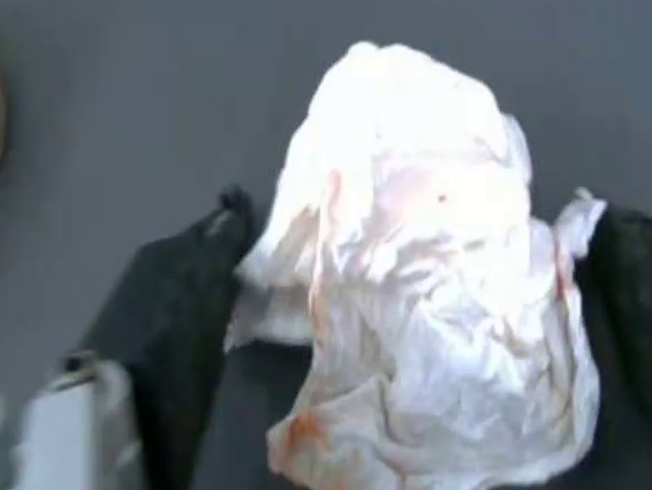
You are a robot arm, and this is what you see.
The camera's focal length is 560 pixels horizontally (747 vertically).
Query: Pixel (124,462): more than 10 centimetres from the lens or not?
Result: No
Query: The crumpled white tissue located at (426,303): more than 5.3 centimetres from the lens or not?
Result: Yes
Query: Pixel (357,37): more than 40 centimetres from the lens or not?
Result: No
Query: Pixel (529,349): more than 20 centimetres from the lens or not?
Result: No
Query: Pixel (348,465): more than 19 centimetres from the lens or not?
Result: No
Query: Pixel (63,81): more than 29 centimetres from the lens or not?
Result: No
